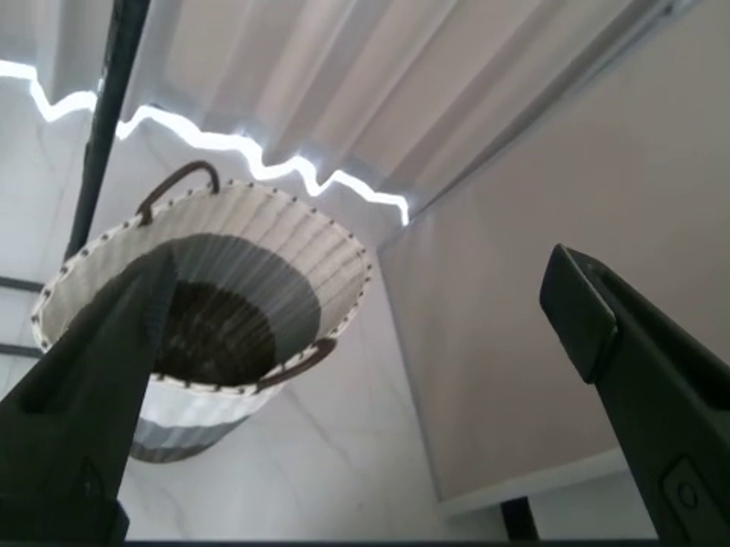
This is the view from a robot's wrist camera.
how far is point [533, 107] from point [452, 479] in real life
Round it.
=> about 1.0 metres
I want to know how far point [266, 166] is from point [365, 462]. Round it.
=> about 0.9 metres
Give me the range from the camera to point [633, 173]. Round it.
=> about 1.1 metres
How far from the camera would you say point [266, 166] is? Round it.
=> about 1.5 metres
please estimate depth for point [206, 149]
Round it.
=> about 1.4 metres
